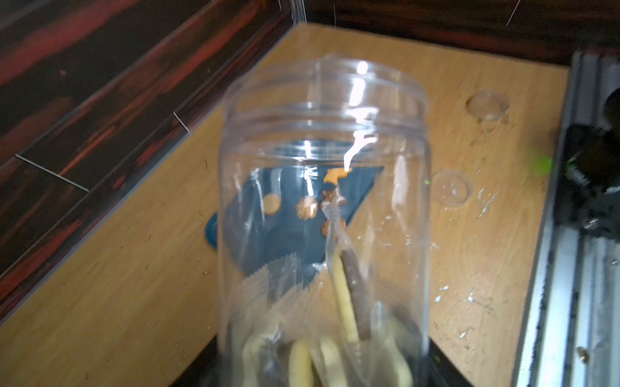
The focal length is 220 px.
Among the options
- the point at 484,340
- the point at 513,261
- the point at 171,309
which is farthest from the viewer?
the point at 171,309

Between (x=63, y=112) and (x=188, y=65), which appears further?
(x=188, y=65)

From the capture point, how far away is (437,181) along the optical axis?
384 millimetres

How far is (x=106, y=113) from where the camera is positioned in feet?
1.299

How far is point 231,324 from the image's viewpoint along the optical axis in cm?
7.8

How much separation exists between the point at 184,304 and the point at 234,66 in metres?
0.559

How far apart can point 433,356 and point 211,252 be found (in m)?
0.386

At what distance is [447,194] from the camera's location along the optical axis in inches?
14.58

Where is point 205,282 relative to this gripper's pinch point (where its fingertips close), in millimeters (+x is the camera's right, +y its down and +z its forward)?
(-185, 84, 261)

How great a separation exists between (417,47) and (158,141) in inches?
26.46

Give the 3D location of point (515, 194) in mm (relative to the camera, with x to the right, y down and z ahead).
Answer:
(325, -3, 356)

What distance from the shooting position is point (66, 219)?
1.317 ft

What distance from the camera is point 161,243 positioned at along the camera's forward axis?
402mm

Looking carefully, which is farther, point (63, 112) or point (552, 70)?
point (552, 70)

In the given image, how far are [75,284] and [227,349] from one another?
527 millimetres

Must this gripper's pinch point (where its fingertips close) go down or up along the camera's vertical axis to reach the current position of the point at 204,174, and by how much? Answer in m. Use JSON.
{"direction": "up", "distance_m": 0.092}

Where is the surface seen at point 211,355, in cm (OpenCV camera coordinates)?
(-3.2, 4.5, 6.5)

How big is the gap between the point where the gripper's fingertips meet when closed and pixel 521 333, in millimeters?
333

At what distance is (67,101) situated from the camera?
35.0 centimetres

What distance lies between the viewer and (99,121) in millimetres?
391

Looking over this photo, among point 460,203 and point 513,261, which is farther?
point 460,203

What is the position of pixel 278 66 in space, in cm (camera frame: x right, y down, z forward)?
(-10.8, -33.7, 60.2)

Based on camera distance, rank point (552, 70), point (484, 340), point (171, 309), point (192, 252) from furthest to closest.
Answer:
point (552, 70)
point (192, 252)
point (171, 309)
point (484, 340)

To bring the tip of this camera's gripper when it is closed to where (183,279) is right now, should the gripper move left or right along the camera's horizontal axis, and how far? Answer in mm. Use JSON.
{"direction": "left", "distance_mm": 225}

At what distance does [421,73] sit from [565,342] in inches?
20.21

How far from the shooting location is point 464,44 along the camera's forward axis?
0.556 m

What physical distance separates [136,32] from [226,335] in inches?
21.38
